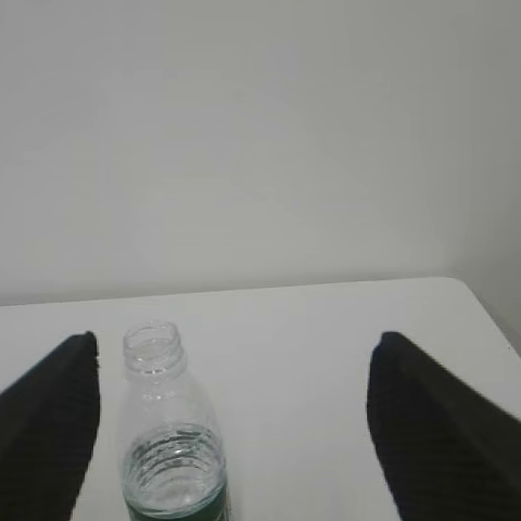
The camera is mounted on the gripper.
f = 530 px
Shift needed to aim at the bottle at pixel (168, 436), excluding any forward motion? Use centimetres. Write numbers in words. left by three centimetres, then down by thirteen centimetres
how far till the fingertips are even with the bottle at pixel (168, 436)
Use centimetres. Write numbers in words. eleven centimetres
